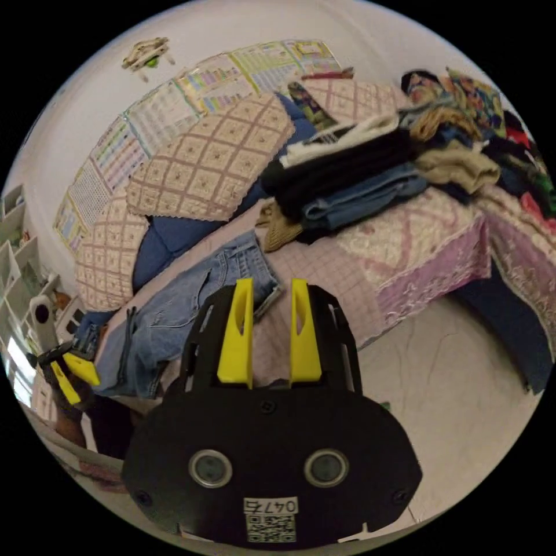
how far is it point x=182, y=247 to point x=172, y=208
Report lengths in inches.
8.7
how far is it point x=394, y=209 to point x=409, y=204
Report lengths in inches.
1.9
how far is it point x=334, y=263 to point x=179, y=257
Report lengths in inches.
33.7
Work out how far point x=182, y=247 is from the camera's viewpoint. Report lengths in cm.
81.4
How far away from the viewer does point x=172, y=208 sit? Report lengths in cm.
69.3
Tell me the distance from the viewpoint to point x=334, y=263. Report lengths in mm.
300
